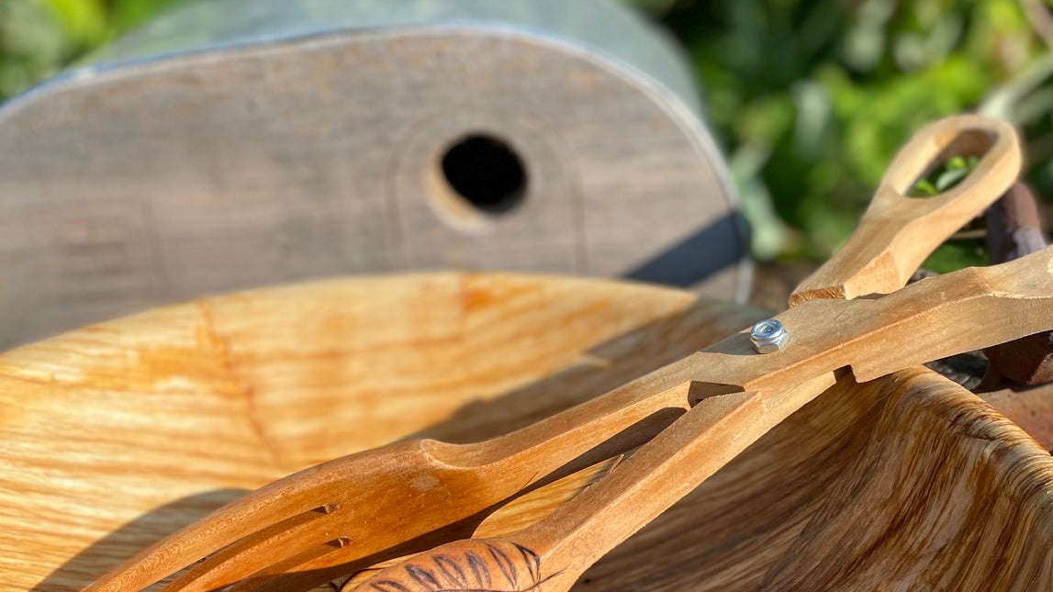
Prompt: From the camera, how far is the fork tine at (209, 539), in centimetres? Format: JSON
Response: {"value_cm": 41.7}

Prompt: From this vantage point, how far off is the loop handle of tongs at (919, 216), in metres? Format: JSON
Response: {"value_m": 0.453}

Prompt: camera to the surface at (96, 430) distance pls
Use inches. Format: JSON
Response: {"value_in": 18.6}

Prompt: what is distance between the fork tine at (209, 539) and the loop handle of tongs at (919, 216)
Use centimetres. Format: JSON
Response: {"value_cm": 17.0}

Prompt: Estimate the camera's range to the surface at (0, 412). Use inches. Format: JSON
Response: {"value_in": 18.1}

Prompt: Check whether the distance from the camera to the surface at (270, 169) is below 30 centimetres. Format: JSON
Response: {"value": false}

